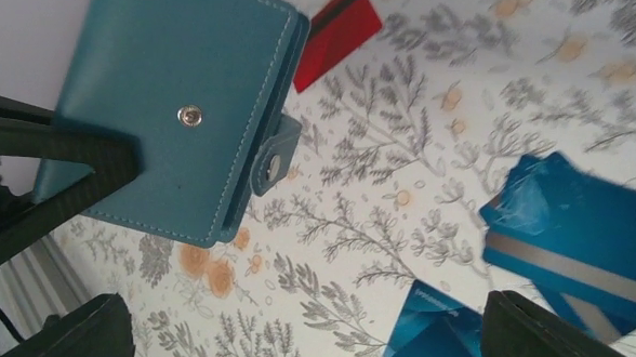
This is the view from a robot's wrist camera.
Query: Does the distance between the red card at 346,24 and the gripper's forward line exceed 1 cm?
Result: Yes.
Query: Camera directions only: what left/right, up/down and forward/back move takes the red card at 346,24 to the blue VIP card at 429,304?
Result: 4.0 cm to the right, 18.5 cm down, 8.6 cm back.
